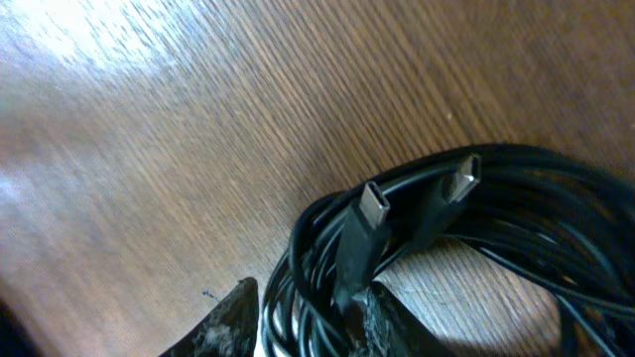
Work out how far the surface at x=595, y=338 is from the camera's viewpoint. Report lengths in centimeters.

8.6

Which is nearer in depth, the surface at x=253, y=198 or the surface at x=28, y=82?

surface at x=253, y=198

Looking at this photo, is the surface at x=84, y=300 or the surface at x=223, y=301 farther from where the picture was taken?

surface at x=84, y=300

